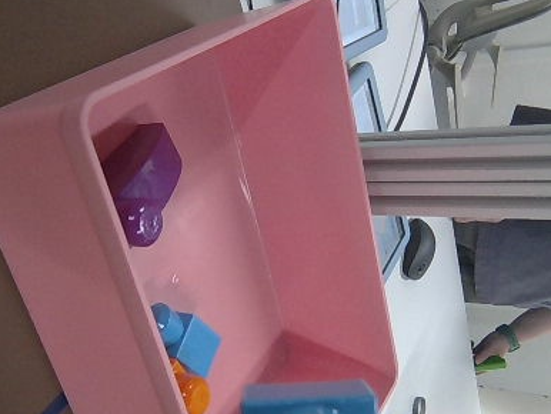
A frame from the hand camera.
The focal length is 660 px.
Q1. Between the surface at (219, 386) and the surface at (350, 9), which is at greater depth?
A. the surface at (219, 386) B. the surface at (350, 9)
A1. B

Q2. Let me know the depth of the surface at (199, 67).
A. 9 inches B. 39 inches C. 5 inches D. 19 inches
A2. D

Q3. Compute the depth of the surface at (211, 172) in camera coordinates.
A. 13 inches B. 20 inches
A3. B

